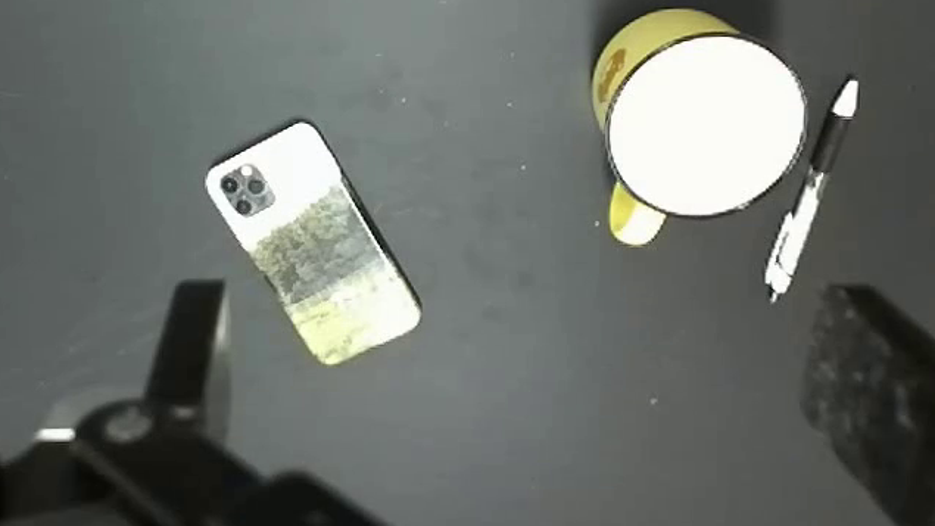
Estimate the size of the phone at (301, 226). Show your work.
Actual size ≈ 15.0 cm
Opposite edges: (253, 144), (372, 348)
Apparent size = √((372 - 253)² + (348 - 144)²) = 236 px
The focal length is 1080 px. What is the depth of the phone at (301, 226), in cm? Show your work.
Distance from the camera = focal length × actual size / apparent size = 1080 × 15.0 / 236 = 68.6 cm
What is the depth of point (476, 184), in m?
0.64
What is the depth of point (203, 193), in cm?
65.6
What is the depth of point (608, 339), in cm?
67.3
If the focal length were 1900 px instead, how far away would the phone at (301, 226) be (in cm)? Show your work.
Distance from the camera = focal length × actual size / apparent size = 1900 × 15.0 / 236 = 120.8 cm
